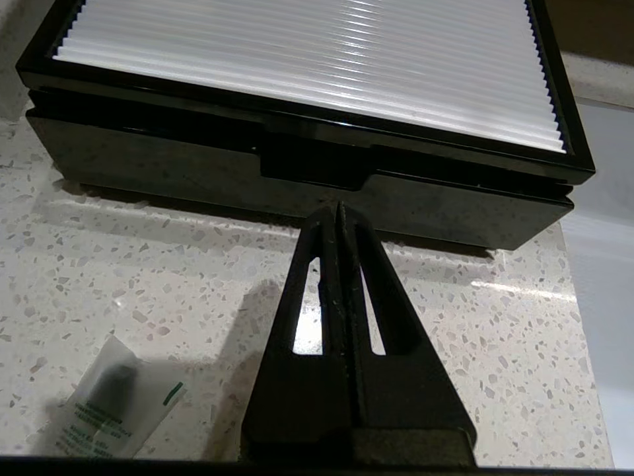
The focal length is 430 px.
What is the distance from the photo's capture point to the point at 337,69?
0.554ft

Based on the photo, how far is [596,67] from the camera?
1.030ft

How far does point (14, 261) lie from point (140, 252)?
5.1 cm

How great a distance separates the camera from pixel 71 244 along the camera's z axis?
185mm

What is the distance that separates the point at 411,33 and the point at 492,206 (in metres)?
0.082

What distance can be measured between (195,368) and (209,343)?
0.037 ft

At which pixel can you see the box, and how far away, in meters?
[300, 178], 0.173 meters

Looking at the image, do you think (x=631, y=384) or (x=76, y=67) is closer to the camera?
(x=76, y=67)

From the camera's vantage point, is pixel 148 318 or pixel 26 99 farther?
pixel 26 99

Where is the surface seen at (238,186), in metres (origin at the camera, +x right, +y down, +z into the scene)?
(-0.033, -0.022, 0.181)

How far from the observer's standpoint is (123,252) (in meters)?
0.187

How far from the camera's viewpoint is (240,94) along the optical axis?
0.152 meters

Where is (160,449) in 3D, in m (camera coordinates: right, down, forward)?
(-0.058, 0.078, 0.154)

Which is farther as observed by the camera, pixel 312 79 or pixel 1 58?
pixel 1 58

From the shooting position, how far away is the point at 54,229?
187 millimetres

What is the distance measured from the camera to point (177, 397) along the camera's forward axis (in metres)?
0.158

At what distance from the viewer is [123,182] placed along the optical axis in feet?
0.602

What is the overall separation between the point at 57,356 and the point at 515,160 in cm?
19.1
